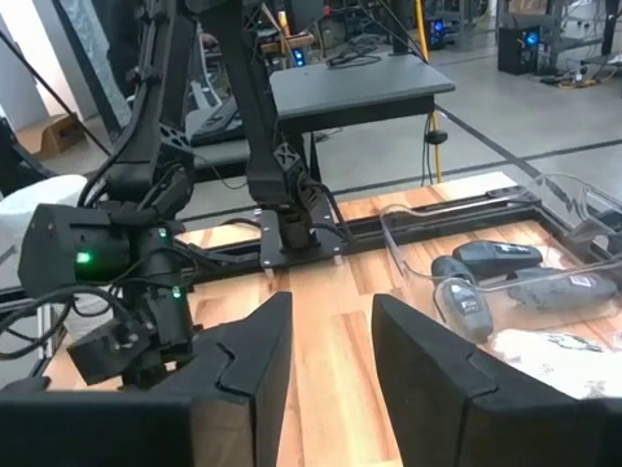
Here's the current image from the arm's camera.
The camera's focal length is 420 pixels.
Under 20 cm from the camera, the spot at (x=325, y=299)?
No.
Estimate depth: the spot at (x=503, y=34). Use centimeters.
Maybe 482.4 cm.
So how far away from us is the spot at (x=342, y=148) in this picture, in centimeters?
The spot at (x=342, y=148) sits about 364.1 cm away.
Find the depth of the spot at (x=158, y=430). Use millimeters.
Somewhere near 33 mm.
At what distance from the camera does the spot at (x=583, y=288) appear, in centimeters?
Estimated at 46.2 cm.
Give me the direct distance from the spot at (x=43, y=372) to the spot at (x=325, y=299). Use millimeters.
383 mm
